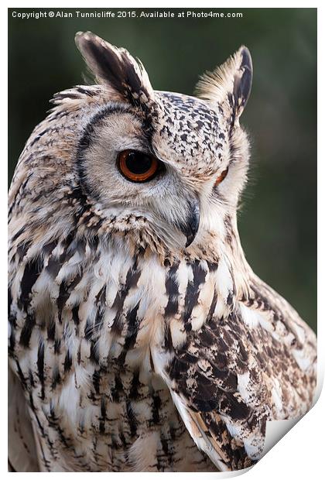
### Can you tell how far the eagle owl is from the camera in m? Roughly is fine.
Approximately 0.70 metres.

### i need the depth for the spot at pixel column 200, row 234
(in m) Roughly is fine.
Its depth is about 0.70 metres.

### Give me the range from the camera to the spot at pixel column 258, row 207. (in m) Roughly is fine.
Approximately 0.76 metres.

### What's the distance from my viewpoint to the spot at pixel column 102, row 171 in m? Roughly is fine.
It's 0.67 metres away.

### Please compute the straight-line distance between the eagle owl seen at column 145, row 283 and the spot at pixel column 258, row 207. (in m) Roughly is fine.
Roughly 0.12 metres in a straight line.

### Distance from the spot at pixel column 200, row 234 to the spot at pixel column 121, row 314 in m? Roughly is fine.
Estimated: 0.08 metres.

